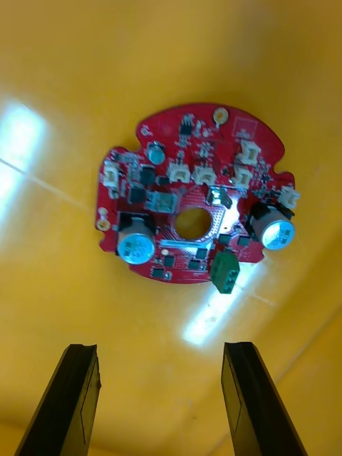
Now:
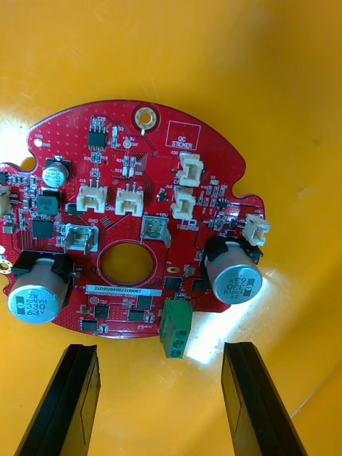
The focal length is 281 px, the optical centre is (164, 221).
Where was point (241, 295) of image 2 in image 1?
[279, 242]
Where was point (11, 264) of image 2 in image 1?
[109, 223]
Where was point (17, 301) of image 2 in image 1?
[126, 245]
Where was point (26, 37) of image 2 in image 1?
[129, 54]
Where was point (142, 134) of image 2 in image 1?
[216, 127]
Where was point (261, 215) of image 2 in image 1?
[292, 187]
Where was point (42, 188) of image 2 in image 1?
[141, 165]
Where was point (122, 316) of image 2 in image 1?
[183, 265]
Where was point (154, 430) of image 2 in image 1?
[197, 361]
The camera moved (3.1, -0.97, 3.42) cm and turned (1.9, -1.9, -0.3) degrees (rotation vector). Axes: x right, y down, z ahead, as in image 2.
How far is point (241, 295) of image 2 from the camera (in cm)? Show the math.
Match in image 1: (279, 242)
Lens distortion: small
Corrected for the turn = (279, 242) rotated by (-1.9, 1.9, 0.3) degrees = (290, 252)
Shift in x = 290 − 241 = 49 px
Pixels from centre = 290 − 164 = 126 px
Depth = (focal length × move right − pixels from centre × move ahead) ÷ shift = (281 × 3.1 − 126 × 3.42) ÷ 49 = (871.1 − 430.92) ÷ 49 = 440.18 ÷ 49 = 9.0 cm
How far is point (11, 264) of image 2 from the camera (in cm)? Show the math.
Match in image 1: (109, 223)
Lens distortion: small
Corrected for the turn = (109, 223) rotated by (-1.9, 1.9, 0.3) degrees = (119, 232)
Shift in x = 119 − 11 = 108 px
Pixels from centre = 119 − 164 = -45 px
Depth = (focal length × move right − pixels from centre × move ahead) ÷ shift = (281 × 3.1 − (-45) × 3.42) ÷ 108 = (871.1 − (-153.9)) ÷ 108 = 1025 ÷ 108 = 9.5 cm
